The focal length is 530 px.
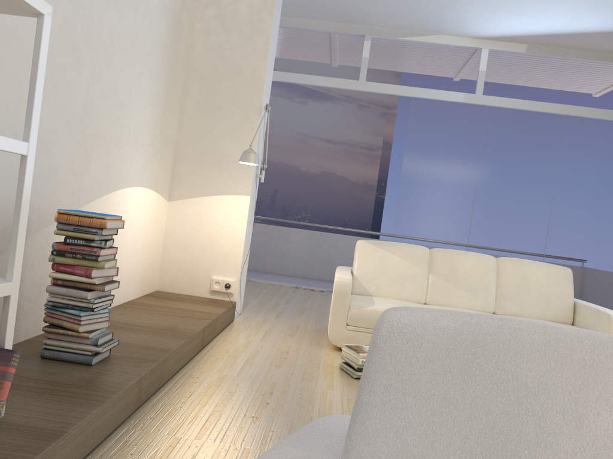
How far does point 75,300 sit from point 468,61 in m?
6.73

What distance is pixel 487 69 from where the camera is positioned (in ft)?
25.8

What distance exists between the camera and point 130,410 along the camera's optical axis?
2.31m

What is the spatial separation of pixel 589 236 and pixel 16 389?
687 cm

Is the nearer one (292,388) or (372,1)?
(292,388)

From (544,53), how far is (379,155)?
728 centimetres

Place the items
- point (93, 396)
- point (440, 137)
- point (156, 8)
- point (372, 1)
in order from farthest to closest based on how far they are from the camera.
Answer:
point (440, 137)
point (372, 1)
point (156, 8)
point (93, 396)

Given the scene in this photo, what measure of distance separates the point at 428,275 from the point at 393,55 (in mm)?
4390

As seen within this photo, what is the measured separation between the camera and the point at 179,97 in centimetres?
454

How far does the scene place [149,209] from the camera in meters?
4.21

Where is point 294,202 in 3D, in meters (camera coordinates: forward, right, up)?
(12.61, -0.29, 0.65)

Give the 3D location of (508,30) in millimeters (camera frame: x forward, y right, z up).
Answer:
(6530, 2485, 2456)

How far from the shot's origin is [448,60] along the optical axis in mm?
7681

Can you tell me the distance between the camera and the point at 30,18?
7.86 feet

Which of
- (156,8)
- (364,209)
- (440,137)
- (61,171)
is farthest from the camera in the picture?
(364,209)

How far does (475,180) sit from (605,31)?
2247mm

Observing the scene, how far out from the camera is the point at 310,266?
27.1ft

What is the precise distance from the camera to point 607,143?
690cm

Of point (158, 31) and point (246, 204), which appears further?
point (246, 204)

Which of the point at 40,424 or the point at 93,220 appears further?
the point at 93,220

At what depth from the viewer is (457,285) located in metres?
4.47

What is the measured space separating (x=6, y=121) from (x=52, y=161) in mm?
429

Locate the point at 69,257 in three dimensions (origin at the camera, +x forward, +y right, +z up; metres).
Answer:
(2.46, -1.10, -0.13)
